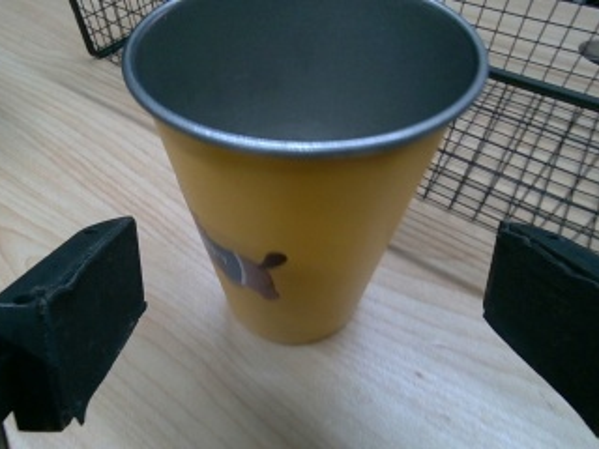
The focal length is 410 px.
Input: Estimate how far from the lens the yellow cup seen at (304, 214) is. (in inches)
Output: 3.5 in
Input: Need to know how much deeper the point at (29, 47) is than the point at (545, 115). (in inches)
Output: 1.8 in
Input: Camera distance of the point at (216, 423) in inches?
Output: 5.8 in
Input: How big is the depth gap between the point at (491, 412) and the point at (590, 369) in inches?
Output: 3.4 in
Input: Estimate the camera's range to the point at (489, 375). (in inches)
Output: 6.4 in
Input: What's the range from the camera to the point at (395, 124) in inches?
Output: 5.2 in
